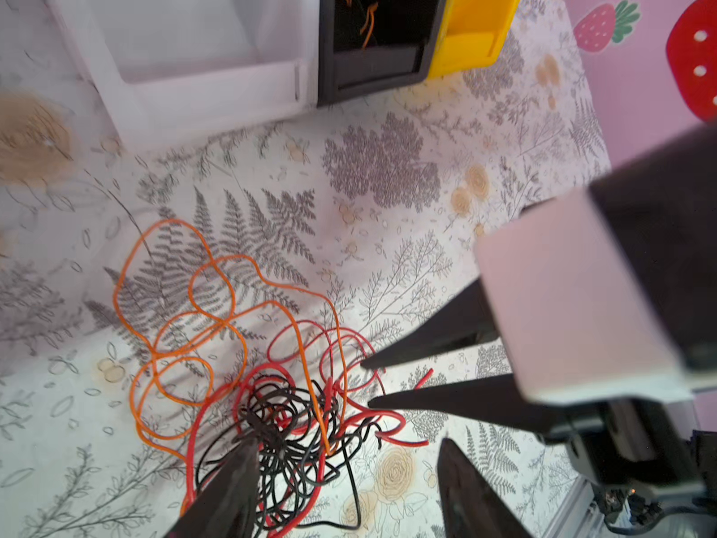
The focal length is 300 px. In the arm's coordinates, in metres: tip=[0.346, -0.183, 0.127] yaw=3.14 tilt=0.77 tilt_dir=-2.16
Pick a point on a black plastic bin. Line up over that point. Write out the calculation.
Black plastic bin: at (358, 71)
Where the gripper would land: (260, 390)
Gap right in the picture ≈ 0.056 m
Gap up in the picture ≈ 0.217 m
Picture right, in the arm's axes = (cos(yaw), sin(yaw)) = (cos(3.14), sin(3.14)) = (-1.000, 0.002)
Picture up, in the arm's axes = (-sin(yaw), cos(yaw)) = (-0.002, -1.000)
Move = gap right × picture right + gap up × picture up = 0.056 × (-1.000, 0.002) + 0.217 × (-0.002, -1.000) = (-0.056, -0.217) m
Goal = tip + move = (0.346, -0.183) + (-0.056, -0.217) = (0.290, -0.400) m
Length of the move = √((-0.056)² + (-0.217)²) = 0.224 m
Lined up to begin with (within 0.02 m)? 0.224 ≥ 0.02, so no
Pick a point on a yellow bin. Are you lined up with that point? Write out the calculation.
Yellow bin: at (472, 36)
Where the gripper would land: (260, 390)
Gap right in the picture ≈ 0.176 m
Gap up in the picture ≈ 0.293 m
Picture right, in the arm's axes = (cos(yaw), sin(yaw)) = (cos(3.14), sin(3.14)) = (-1.000, 0.002)
Picture up, in the arm's axes = (-sin(yaw), cos(yaw)) = (-0.002, -1.000)
Move = gap right × picture right + gap up × picture up = 0.176 × (-1.000, 0.002) + 0.293 × (-0.002, -1.000) = (-0.177, -0.293) m
Goal = tip + move = (0.346, -0.183) + (-0.177, -0.293) = (0.169, -0.476) m
Length of the move = √((-0.177)² + (-0.293)²) = 0.342 m
Lined up (within 0.02 m)? 0.342 ≥ 0.02, so no
